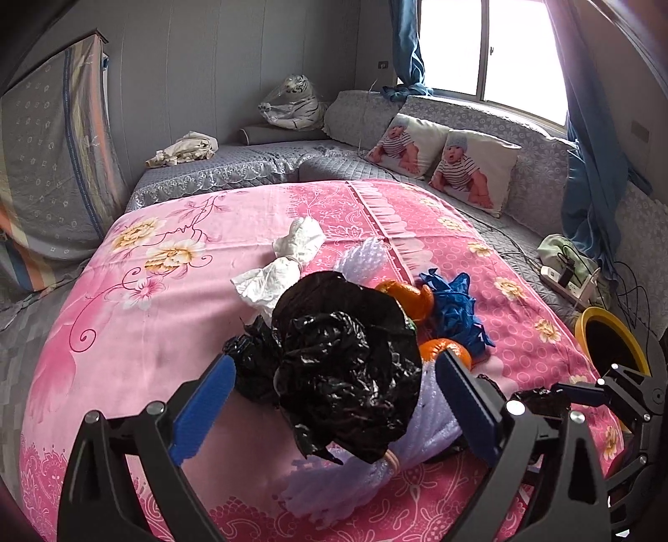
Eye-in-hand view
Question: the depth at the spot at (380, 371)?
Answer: 11.8 centimeters

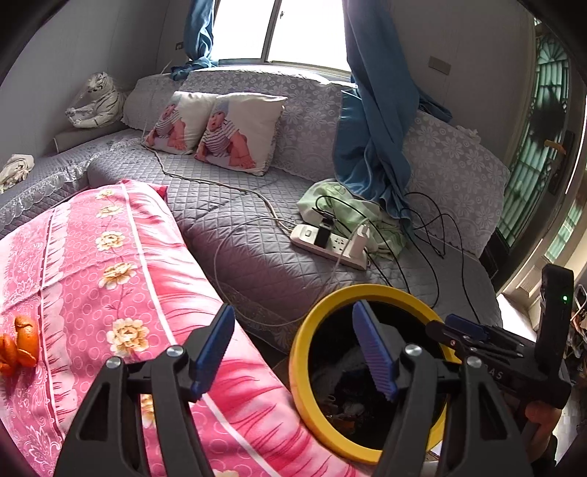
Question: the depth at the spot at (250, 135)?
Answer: 84.7 centimeters

